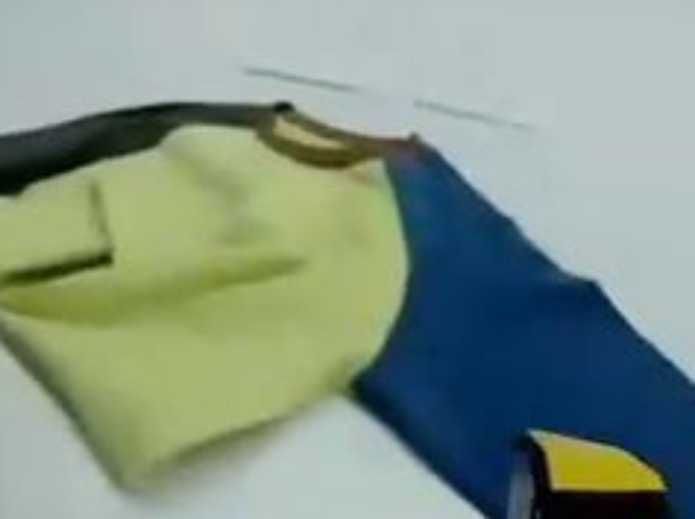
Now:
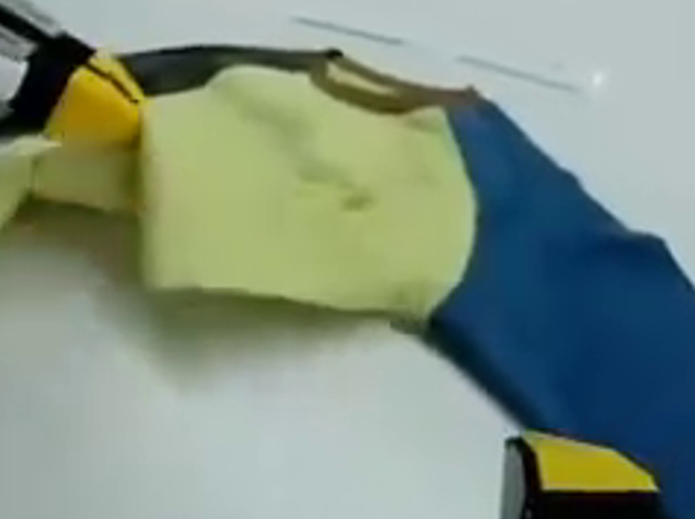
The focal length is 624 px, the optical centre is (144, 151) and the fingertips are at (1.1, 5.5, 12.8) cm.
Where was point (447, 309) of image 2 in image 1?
[374, 368]
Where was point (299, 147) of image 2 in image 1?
[240, 207]
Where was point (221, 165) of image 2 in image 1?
[165, 229]
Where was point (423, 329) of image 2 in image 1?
[351, 389]
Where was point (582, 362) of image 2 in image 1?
[508, 414]
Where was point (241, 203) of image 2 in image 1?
[183, 267]
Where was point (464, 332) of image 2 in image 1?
[393, 391]
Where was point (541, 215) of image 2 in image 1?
[474, 267]
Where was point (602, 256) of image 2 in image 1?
[535, 305]
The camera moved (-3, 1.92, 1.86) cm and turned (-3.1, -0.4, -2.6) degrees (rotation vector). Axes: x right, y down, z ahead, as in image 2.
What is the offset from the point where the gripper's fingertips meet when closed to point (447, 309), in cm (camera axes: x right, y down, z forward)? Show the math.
In image 1: (374, 368)
Lens distortion: too large to triangulate
Depth ≈ 23.4 cm
Right of the camera ≈ 12.7 cm
Down from the camera ≈ 6.6 cm
From the fingertips = (right, down, depth) − fingertips = (12.7, 6.6, 23.4) − (1.1, 5.5, 12.8) = (11.6, 1.1, 10.6) cm
Between the fingers? no
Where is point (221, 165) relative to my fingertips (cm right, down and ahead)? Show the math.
In image 1: (165, 229)
Lens distortion: small
With the camera's turn undone = (165, 229) rotated by (3.1, 0.4, 2.6) degrees = (166, 196)
Shift in x = 166 − 221 = -55 px
Pixels from centre = 166 − 144 = 22 px
Depth = (focal length × move right − pixels from centre × move ahead) ÷ shift = (624 × (-3) − 22 × 1.86) ÷ (-55) = (-1872 − 40.92) ÷ (-55) = -1912.92 ÷ (-55) = 34.8 cm
Right of the camera = (x − centre x) × depth ÷ focal length = (221 − 144) × 34.8 ÷ 624 = 4.3 cm
Down from the camera = (y − centre y) × depth ÷ focal length = (165 − 151) × 34.8 ÷ 624 = 0.8 cm
From the fingertips = (right, down, depth) − fingertips = (4.3, 0.8, 34.8) − (1.1, 5.5, 12.8) = (3.2, -4.7, 22.0) cm
Between the fingers? no
